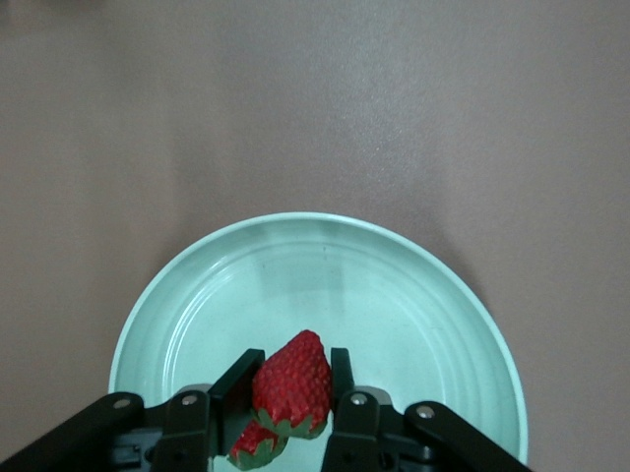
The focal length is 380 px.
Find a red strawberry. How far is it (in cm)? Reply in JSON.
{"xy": [291, 385], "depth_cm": 12.4}
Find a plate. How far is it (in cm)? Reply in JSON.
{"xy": [270, 277], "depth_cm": 19.6}
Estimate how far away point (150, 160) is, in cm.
21.3
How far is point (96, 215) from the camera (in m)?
0.219
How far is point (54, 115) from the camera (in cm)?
22.0
